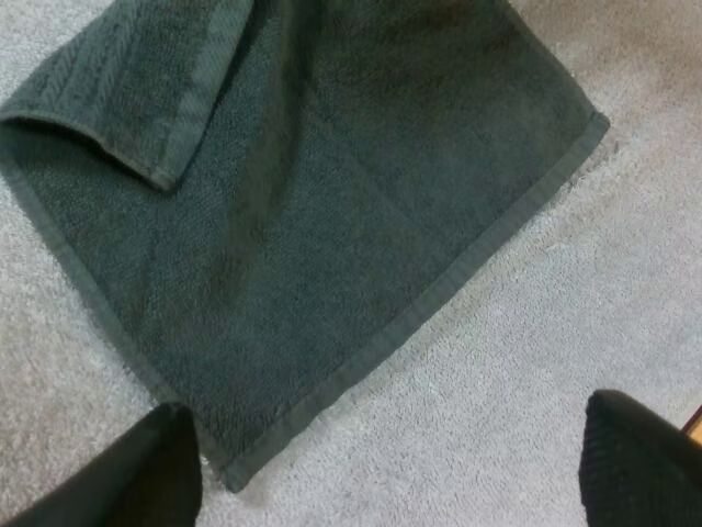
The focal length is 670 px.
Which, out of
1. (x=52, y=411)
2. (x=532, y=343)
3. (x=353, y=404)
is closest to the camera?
(x=52, y=411)

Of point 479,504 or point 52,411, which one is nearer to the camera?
point 52,411

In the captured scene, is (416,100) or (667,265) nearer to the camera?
(416,100)

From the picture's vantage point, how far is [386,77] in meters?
0.343

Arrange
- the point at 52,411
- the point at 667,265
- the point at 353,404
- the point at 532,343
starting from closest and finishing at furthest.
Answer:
the point at 52,411 → the point at 353,404 → the point at 532,343 → the point at 667,265

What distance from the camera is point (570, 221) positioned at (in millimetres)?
372

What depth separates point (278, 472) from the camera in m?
0.283

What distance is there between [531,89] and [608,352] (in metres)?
0.151

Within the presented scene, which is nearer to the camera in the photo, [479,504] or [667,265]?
[479,504]

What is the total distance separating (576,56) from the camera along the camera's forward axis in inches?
15.39

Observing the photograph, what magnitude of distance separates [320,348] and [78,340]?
10.0 cm

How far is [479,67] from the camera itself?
0.365 meters

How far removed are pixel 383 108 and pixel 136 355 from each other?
0.169m

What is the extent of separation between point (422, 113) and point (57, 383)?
213 mm

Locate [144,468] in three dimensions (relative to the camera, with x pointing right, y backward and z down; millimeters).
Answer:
(-26, -78, 22)

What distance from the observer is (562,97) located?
38.1 centimetres

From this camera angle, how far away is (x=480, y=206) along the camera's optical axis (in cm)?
34.9

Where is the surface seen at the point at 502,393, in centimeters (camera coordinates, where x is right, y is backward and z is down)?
(6.8, -33.3, 5.9)

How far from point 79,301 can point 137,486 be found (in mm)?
214

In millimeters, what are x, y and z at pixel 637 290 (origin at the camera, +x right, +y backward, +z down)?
(154, -381, 8)

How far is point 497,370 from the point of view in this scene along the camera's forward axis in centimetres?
33.5

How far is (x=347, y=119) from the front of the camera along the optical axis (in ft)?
1.085

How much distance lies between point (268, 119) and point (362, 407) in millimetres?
141
